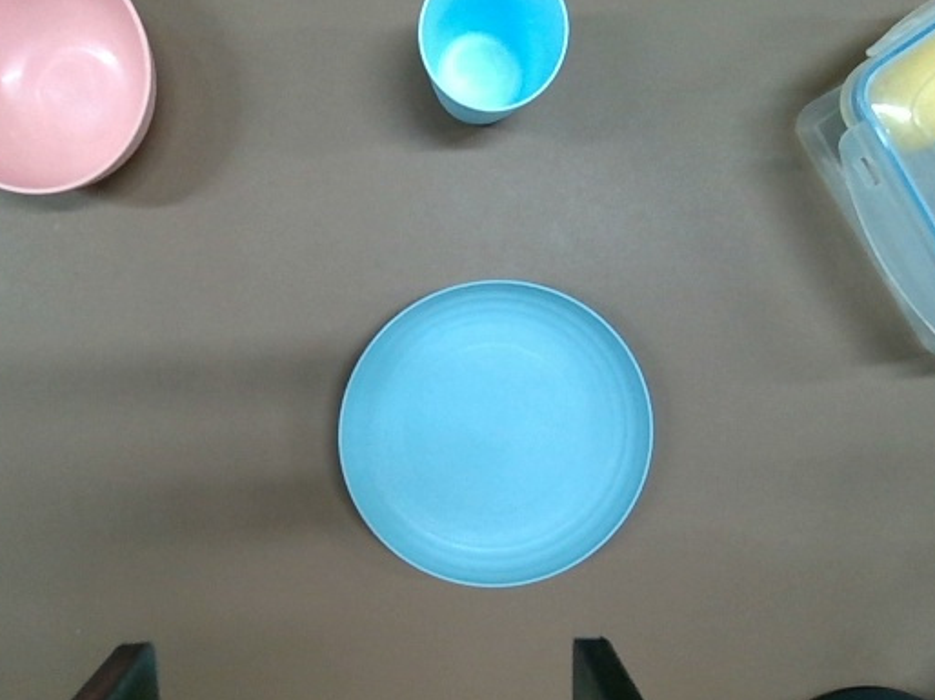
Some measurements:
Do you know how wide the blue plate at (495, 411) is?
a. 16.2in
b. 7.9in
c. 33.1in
b
